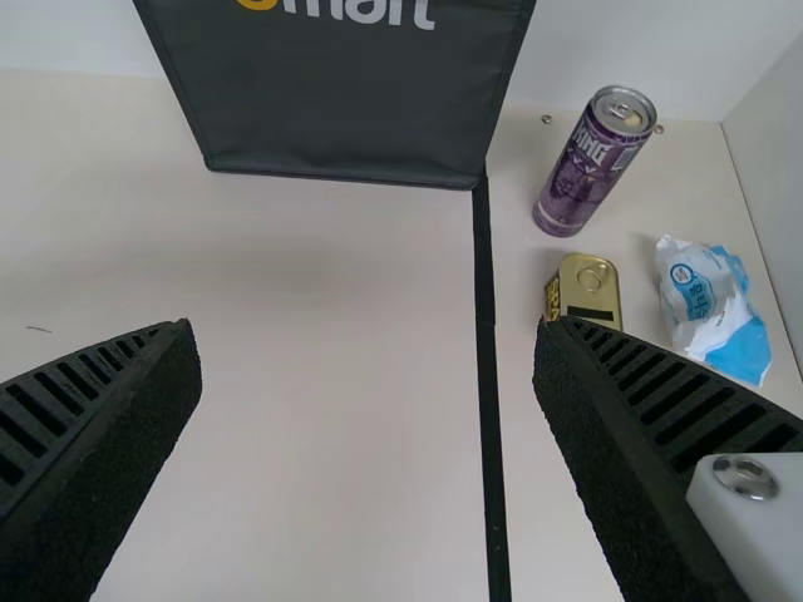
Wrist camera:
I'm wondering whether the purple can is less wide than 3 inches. yes
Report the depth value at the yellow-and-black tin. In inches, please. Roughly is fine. Close to 18 inches.
